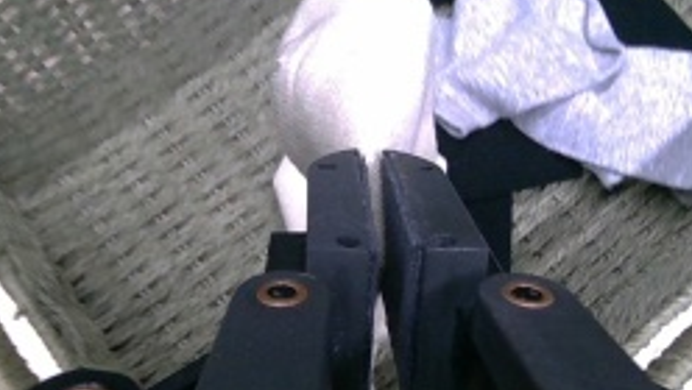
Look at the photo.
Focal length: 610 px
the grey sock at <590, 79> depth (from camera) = 28 centimeters
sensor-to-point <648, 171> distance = 28 centimeters
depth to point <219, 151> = 30 centimeters
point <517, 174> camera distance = 29 centimeters
